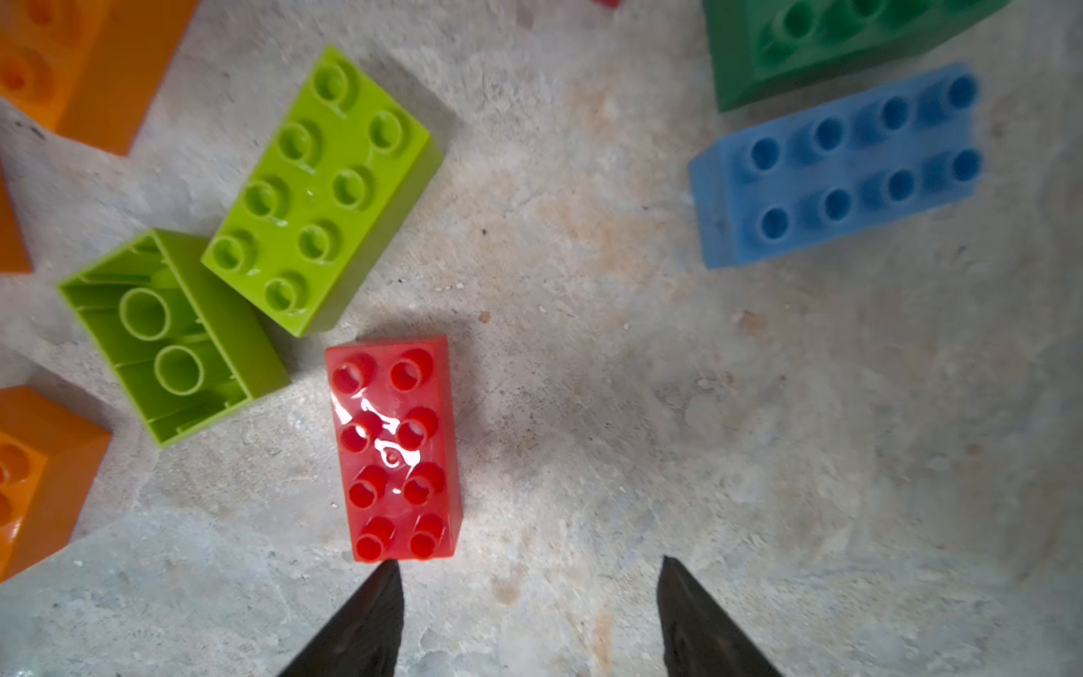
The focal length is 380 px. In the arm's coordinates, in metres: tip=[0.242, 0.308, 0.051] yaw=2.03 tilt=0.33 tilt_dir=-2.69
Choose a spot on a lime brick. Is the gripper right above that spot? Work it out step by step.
Lime brick: at (171, 335)
Spot straight below the gripper: (529, 492)
Error right in the image ≈ -0.101 m
Error up in the image ≈ 0.053 m
Image right, in the arm's axes = (cos(yaw), sin(yaw)) = (cos(2.03), sin(2.03)) = (-0.443, 0.896)
Image up, in the arm's axes = (-sin(yaw), cos(yaw)) = (-0.896, -0.443)
Move = error right × image right + error up × image up = -0.101 × (-0.443, 0.896) + 0.053 × (-0.896, -0.443) = (-0.003, -0.114) m
Goal = tip + move = (0.242, 0.308) + (-0.003, -0.114) = (0.239, 0.194) m
Distance to move = √((-0.003)² + (-0.114)²) = 0.114 m
Lined up (within 0.02 m)? 0.114 ≥ 0.02, so no
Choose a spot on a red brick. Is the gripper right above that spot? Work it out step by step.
Red brick: at (399, 448)
Spot straight below the gripper: (529, 492)
Error right in the image ≈ -0.038 m
Error up in the image ≈ 0.023 m
Image right, in the arm's axes = (cos(yaw), sin(yaw)) = (cos(2.03), sin(2.03)) = (-0.443, 0.896)
Image up, in the arm's axes = (-sin(yaw), cos(yaw)) = (-0.896, -0.443)
Move = error right × image right + error up × image up = -0.038 × (-0.443, 0.896) + 0.023 × (-0.896, -0.443) = (-0.004, -0.044) m
Goal = tip + move = (0.242, 0.308) + (-0.004, -0.044) = (0.238, 0.264) m
Distance to move = √((-0.004)² + (-0.044)²) = 0.044 m
Lined up (within 0.02 m)? 0.044 ≥ 0.02, so no
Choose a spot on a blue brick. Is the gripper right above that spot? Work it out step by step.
Blue brick: at (837, 163)
Spot straight below the gripper: (529, 492)
Error right in the image ≈ 0.081 m
Error up in the image ≈ 0.097 m
Image right, in the arm's axes = (cos(yaw), sin(yaw)) = (cos(2.03), sin(2.03)) = (-0.443, 0.896)
Image up, in the arm's axes = (-sin(yaw), cos(yaw)) = (-0.896, -0.443)
Move = error right × image right + error up × image up = 0.081 × (-0.443, 0.896) + 0.097 × (-0.896, -0.443) = (-0.123, 0.030) m
Goal = tip + move = (0.242, 0.308) + (-0.123, 0.030) = (0.119, 0.338) m
Distance to move = √((-0.123)² + 0.030²) = 0.127 m
Lined up (within 0.02 m)? 0.127 ≥ 0.02, so no
